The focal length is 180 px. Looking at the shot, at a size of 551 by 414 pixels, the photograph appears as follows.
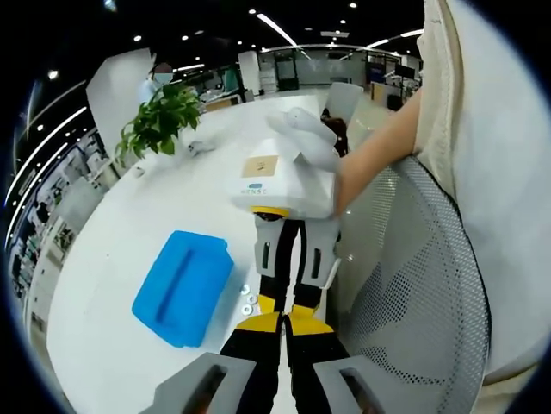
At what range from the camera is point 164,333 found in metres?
0.168

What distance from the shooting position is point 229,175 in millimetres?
472

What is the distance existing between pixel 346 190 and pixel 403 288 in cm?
13.4

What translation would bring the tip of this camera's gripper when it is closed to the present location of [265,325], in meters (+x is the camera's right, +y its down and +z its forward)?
(-0.014, -0.007, -0.033)

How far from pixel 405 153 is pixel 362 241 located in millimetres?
143

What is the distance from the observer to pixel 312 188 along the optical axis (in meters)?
0.113

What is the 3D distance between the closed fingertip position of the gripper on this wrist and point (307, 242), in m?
0.062

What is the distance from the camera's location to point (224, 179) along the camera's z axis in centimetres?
46.1

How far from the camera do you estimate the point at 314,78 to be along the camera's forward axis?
4.323m

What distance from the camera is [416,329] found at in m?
0.131

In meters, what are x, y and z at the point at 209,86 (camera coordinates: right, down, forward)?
(-2.309, -4.199, 3.980)

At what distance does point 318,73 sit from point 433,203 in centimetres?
629.0

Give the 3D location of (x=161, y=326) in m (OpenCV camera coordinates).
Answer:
(-0.191, 0.156, 0.198)

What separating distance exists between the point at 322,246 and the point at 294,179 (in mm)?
72

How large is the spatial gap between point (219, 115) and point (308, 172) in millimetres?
1429

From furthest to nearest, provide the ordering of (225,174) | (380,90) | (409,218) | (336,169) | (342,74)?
(342,74) > (380,90) > (225,174) > (409,218) > (336,169)

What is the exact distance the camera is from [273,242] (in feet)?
0.567

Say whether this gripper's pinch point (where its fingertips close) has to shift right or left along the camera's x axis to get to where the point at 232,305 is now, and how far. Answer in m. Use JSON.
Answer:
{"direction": "left", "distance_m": 0.081}

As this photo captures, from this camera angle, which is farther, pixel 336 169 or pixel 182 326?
pixel 182 326

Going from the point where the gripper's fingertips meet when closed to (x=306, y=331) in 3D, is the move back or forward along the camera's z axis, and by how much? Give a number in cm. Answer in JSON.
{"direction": "back", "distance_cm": 3.7}

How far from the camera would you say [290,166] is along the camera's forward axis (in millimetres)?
103

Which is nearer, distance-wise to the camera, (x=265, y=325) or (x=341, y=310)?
(x=265, y=325)

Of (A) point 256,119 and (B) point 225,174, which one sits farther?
(A) point 256,119

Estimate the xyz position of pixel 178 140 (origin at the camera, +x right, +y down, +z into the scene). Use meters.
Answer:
(-0.418, -0.330, 0.564)

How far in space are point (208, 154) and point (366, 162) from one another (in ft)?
2.003

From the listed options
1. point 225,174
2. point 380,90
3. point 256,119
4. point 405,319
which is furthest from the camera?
point 380,90

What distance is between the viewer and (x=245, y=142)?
2.040 ft
